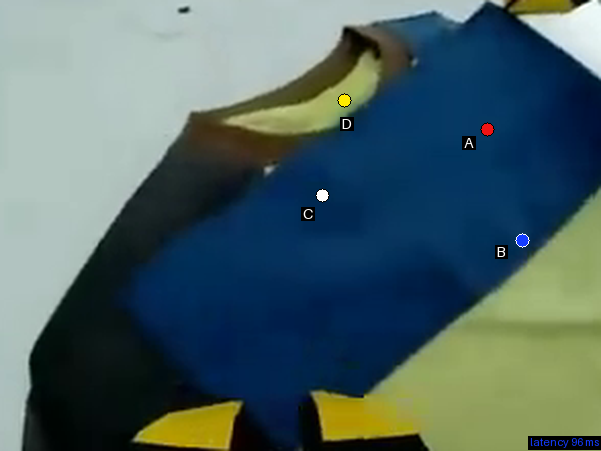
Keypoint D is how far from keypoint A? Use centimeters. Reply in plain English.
Just about 7.7 cm.
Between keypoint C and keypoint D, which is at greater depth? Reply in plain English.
The farther one is keypoint D.
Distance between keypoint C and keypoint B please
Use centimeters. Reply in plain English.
It comes to 9.3 cm.
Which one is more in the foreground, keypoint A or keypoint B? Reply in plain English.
Keypoint B is in front.
